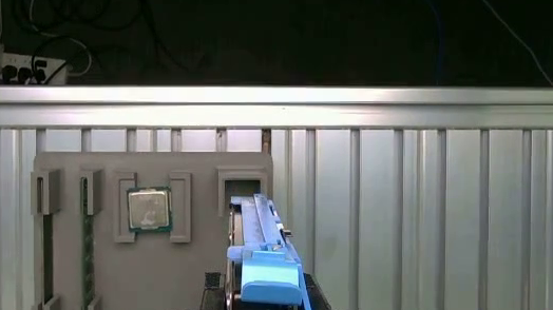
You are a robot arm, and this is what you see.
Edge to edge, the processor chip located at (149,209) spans 36 mm.
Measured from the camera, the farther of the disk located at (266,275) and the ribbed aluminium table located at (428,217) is the ribbed aluminium table.
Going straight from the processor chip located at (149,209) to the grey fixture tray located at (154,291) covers 76 mm.
